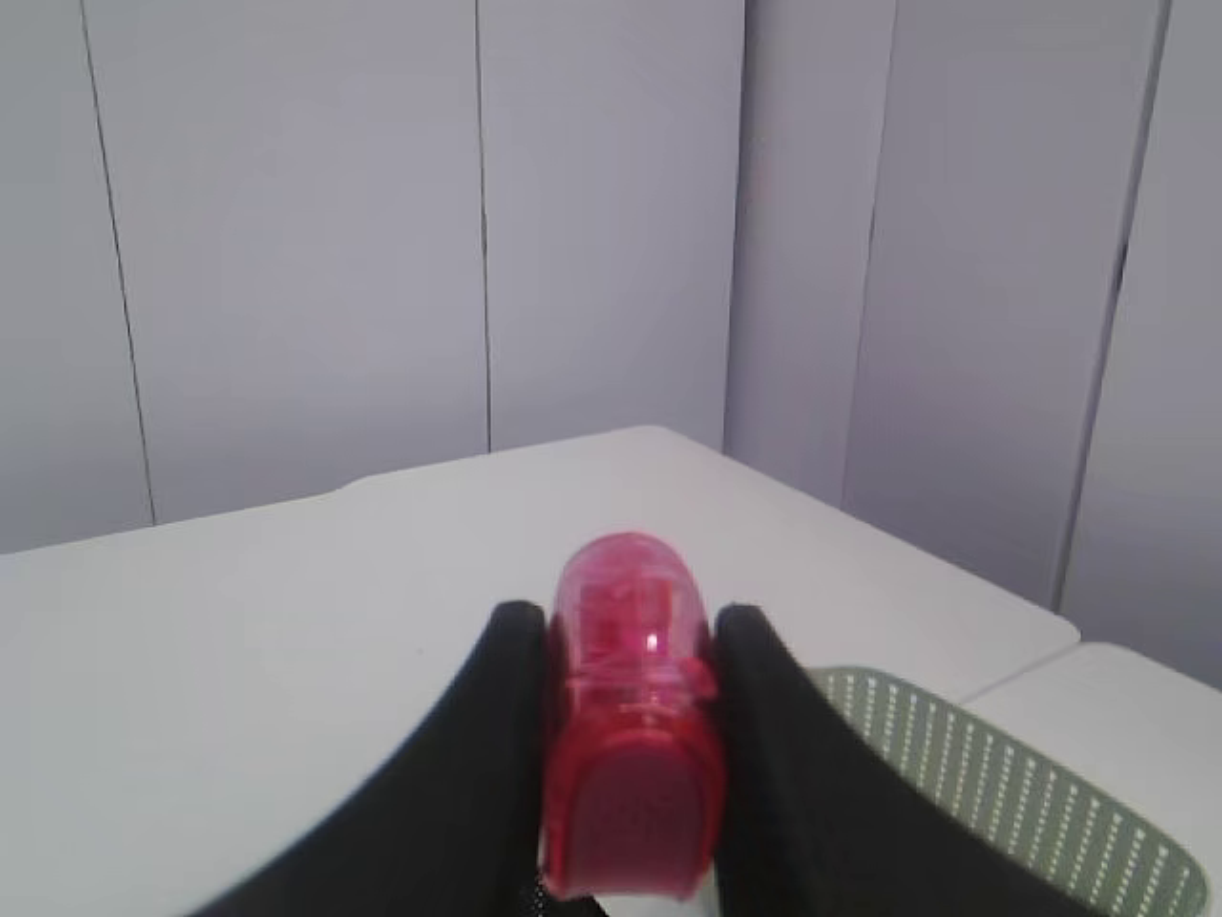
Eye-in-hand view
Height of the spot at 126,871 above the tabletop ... 0.00 m
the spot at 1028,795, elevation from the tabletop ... 0.07 m
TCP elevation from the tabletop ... 0.31 m
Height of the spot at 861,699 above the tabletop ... 0.07 m
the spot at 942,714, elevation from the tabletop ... 0.08 m
